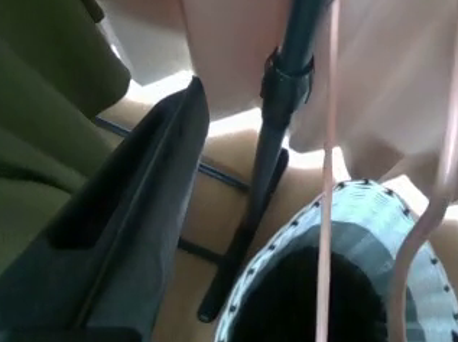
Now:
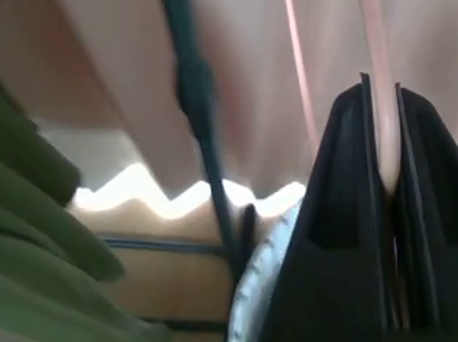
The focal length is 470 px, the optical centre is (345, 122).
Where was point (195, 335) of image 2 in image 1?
[190, 256]
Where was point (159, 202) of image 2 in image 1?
hidden
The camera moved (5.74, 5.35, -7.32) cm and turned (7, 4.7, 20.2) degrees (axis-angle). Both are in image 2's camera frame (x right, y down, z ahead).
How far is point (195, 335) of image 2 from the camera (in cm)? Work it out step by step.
In image 1: (190, 256)
Lens distortion: small
Without the rotation = (190, 256) rotated by (-7, -4.7, -20.2) degrees = (209, 381)
Shift in y = 381 - 335 = 46 px
Pixels from centre = 381 - 122 = 259 px
Depth = (focal length × move down - pixels from centre × move ahead) / shift = (470 × 5.35 - 259 × (-7.32)) / 46 = (2514.5 - (-1895.88)) / 46 = 4410.38 / 46 = 95.9 cm
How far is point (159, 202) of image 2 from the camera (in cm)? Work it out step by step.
In image 1: hidden, so can't triangulate
Depth ≈ 106.6 cm
